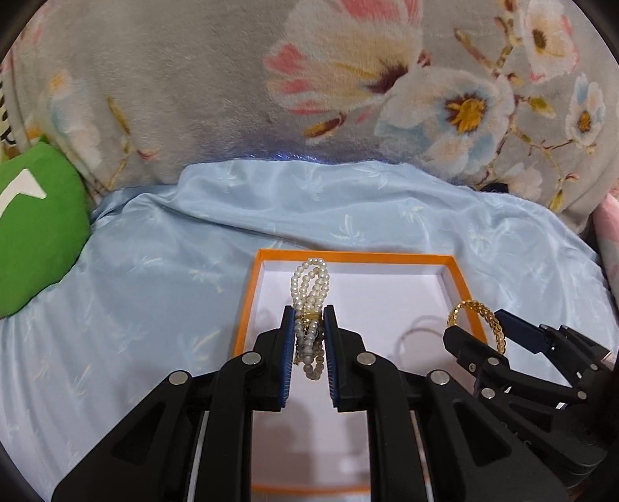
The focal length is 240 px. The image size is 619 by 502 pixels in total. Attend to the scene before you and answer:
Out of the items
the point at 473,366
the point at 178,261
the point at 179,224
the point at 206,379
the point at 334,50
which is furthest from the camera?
the point at 179,224

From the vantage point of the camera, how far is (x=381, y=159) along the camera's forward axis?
1.046ft

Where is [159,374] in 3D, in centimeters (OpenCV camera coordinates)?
(-12.9, 10.7, 16.0)

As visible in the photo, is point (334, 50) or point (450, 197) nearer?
point (334, 50)

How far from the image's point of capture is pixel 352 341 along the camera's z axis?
0.292 ft

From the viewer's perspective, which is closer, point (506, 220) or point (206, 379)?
point (206, 379)

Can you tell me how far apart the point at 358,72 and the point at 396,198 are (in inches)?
6.26

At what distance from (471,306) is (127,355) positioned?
0.31m

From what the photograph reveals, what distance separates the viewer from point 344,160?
1.065 ft

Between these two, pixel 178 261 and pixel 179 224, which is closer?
pixel 178 261

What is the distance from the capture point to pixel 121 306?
0.20 m

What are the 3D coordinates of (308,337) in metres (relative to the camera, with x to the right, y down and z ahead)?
(0.000, 0.042, 0.114)

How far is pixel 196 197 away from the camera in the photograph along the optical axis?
0.883 feet

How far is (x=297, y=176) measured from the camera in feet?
0.92

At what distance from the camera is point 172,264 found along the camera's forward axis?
247 mm

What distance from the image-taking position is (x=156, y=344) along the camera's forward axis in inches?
7.05

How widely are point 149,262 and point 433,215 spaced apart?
354mm

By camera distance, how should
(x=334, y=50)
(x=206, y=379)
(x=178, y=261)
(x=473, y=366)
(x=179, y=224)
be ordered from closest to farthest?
(x=206, y=379), (x=473, y=366), (x=334, y=50), (x=178, y=261), (x=179, y=224)

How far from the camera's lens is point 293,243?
0.844ft

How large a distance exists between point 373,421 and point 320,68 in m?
0.29

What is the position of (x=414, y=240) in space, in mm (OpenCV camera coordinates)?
(122, -12, 261)

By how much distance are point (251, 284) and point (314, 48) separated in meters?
0.25
